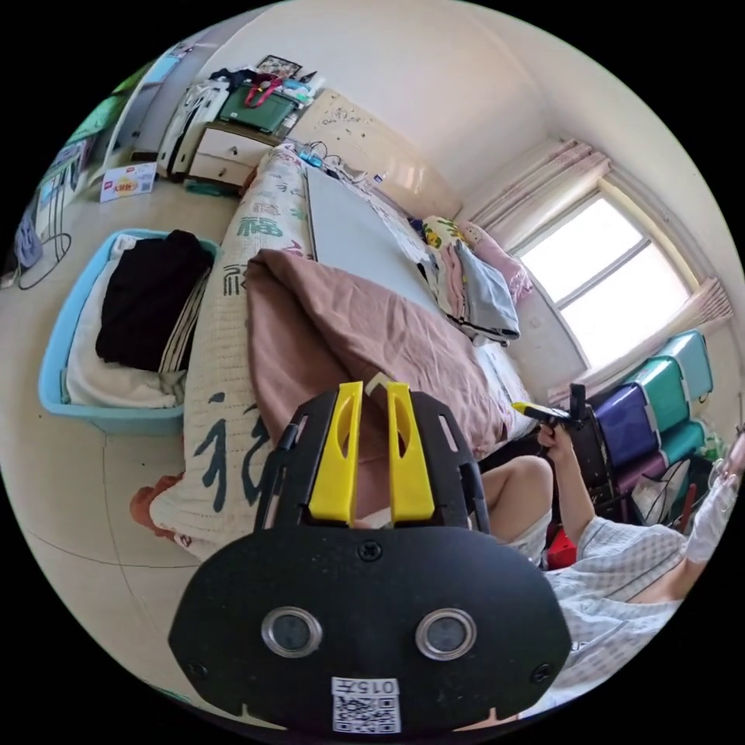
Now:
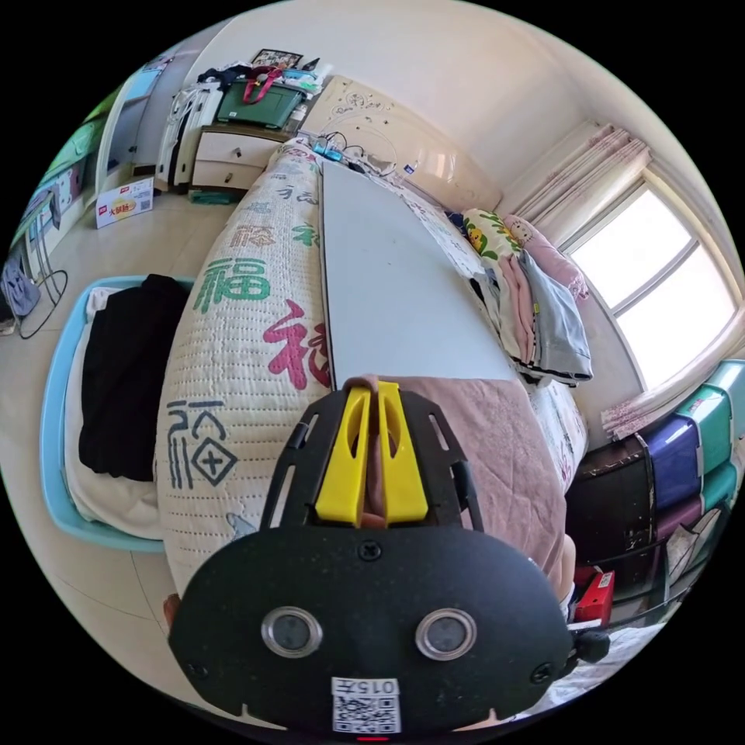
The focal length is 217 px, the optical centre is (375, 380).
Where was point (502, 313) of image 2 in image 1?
[439, 285]
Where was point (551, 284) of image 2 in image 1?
[482, 265]
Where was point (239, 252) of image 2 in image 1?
[260, 218]
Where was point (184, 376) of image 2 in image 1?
[237, 257]
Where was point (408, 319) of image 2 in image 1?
[362, 266]
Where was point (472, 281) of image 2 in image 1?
[419, 265]
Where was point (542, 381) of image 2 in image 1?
[477, 339]
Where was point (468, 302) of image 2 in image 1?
[411, 274]
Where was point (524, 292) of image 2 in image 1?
[456, 269]
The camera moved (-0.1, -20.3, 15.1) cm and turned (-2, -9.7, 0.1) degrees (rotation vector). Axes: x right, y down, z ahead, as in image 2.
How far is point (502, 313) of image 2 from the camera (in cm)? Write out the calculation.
Same point in image 1: (439, 285)
Lens distortion: too large to triangulate
Depth ≈ 59.0 cm
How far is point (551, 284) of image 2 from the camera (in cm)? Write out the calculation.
Same point in image 1: (482, 265)
Lens distortion: too large to triangulate
Depth ≈ 54.9 cm
